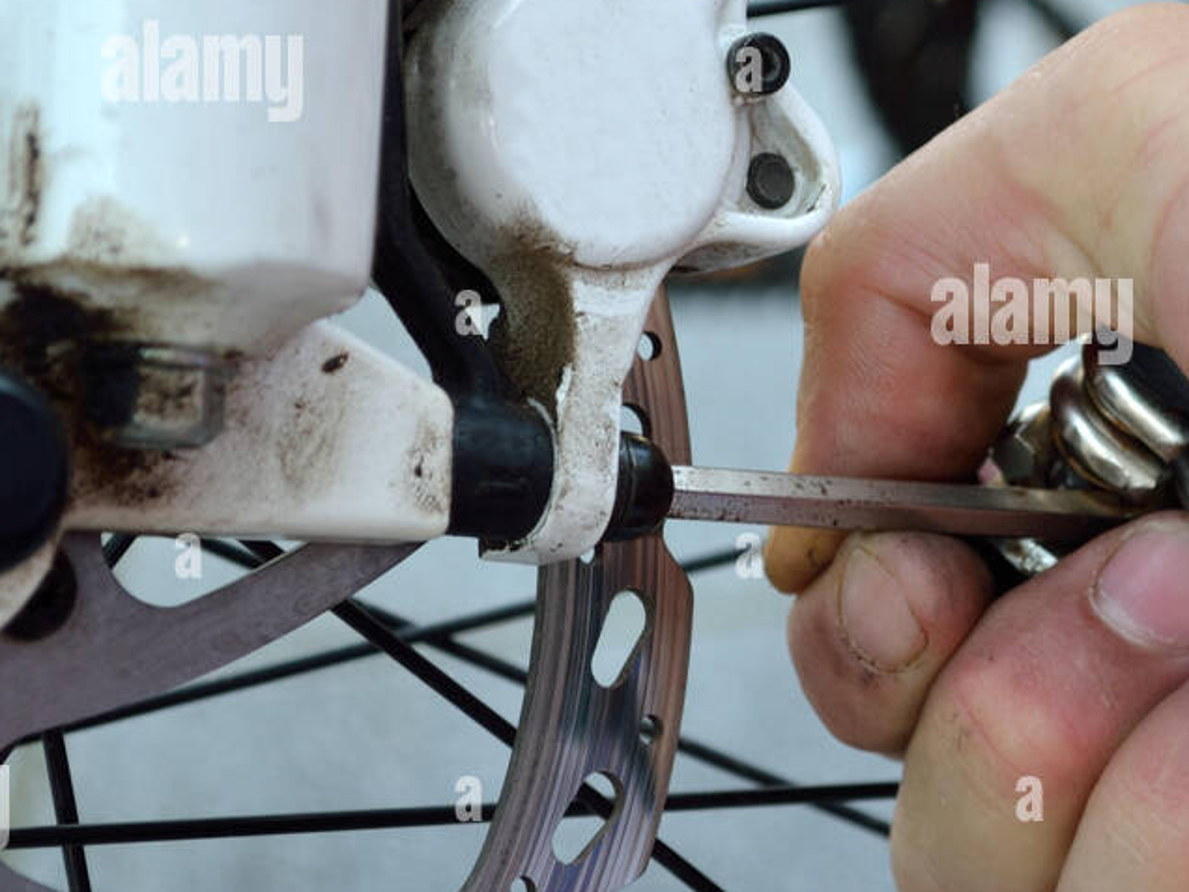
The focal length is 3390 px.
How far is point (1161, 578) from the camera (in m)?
0.36
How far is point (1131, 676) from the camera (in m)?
0.37
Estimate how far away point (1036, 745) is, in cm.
37.0
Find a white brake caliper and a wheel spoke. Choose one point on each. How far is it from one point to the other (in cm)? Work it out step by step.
White brake caliper: at (612, 83), depth ≈ 31.3 cm
Wheel spoke: at (408, 818), depth ≈ 39.2 cm
Difference across the image ≈ 8.4 cm
Depth difference = 39.2 − 31.3 = 7.9 cm
Total distance = √(difference across the image² + depth difference²) = √(8.4² + 7.9²) = 11.5 cm
